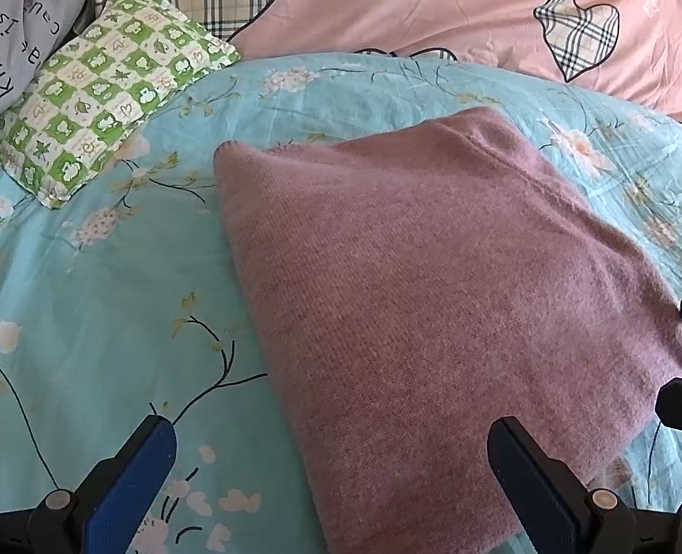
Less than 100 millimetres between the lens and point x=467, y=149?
No

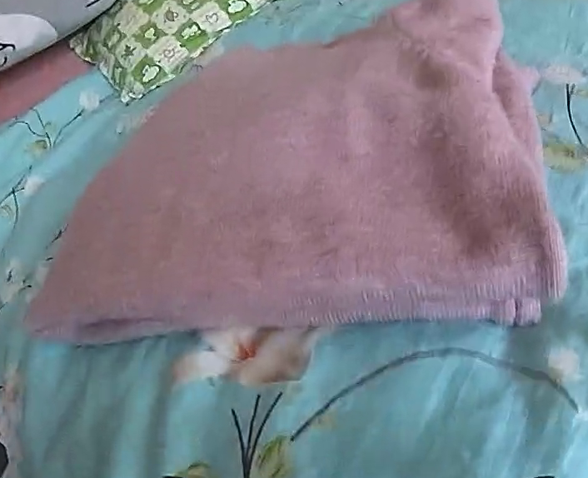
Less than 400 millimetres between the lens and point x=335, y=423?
Yes

